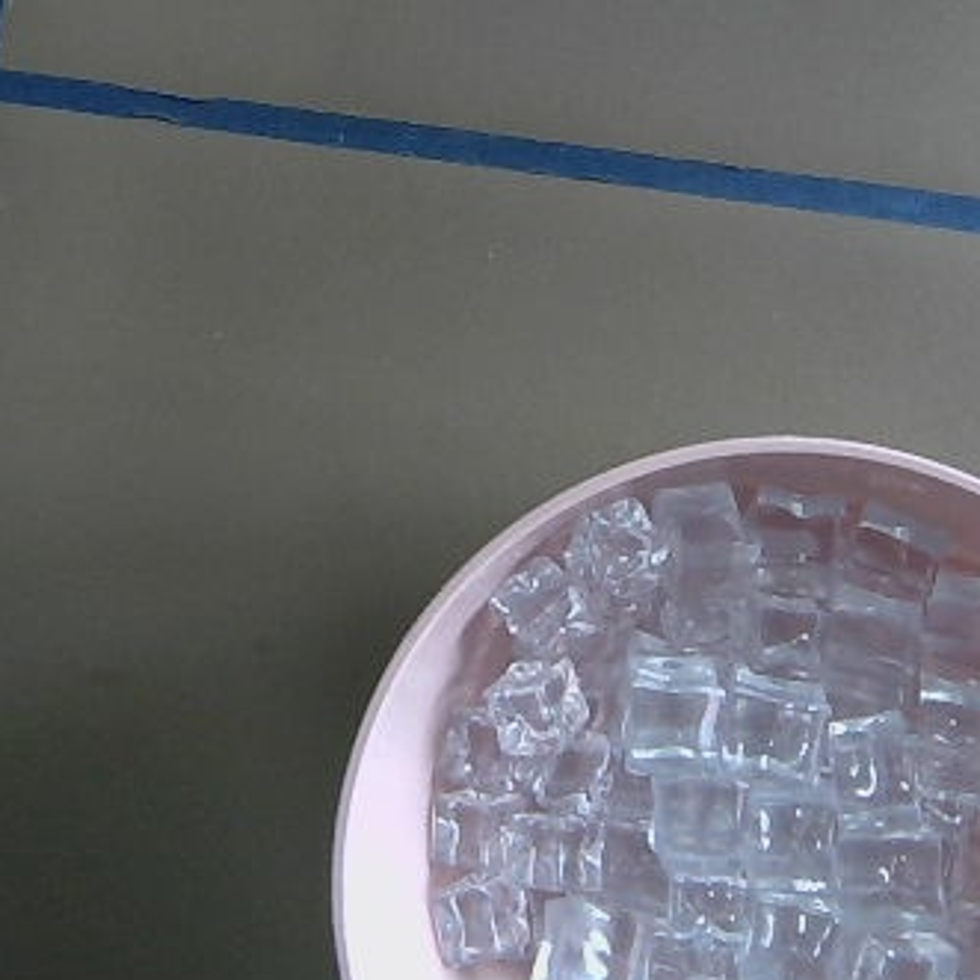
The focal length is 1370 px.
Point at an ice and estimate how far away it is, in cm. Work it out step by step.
Location: (484, 922)
Edge pixels: (433, 927), (524, 912)
Size in pixels = √((524 - 433)² + (927 - 912)²) = 92 px
Physical size ≈ 2.3 cm
Depth = focal length × physical size / size in pixels = 1370 × 2.3 / 92 = 34.2 cm
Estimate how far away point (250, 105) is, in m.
0.412
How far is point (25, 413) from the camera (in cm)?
41.6
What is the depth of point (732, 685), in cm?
34.4
